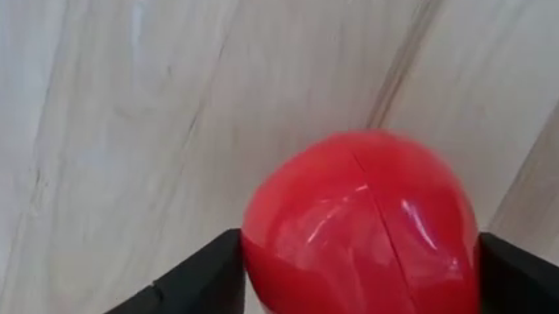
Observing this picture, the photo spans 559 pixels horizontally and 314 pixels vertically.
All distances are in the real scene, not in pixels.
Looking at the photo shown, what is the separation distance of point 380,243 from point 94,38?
105mm

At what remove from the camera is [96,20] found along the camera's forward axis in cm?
13.4

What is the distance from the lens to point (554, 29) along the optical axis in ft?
0.365

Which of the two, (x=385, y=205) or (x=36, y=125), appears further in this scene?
(x=36, y=125)

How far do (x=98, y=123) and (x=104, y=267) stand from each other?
50 millimetres

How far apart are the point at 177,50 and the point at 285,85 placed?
3.3cm

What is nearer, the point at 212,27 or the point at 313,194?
the point at 313,194

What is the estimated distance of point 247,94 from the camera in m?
0.131

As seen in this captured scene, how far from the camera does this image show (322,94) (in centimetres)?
12.7

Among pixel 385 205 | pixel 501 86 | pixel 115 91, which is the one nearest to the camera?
pixel 385 205

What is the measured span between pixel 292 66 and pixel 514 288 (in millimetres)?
83

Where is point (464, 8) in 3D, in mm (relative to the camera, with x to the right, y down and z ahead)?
(51, -41, 115)

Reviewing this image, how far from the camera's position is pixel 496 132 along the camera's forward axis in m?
0.119

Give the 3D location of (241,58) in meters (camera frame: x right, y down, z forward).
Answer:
(-0.011, -0.029, 0.129)

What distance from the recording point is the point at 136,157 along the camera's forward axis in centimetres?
14.1

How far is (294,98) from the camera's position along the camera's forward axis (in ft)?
0.421

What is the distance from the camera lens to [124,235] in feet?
0.486

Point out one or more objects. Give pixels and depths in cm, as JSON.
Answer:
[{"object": "ball", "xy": [264, 272], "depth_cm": 9.3}, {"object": "red tomato", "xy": [360, 289], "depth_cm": 8.1}]
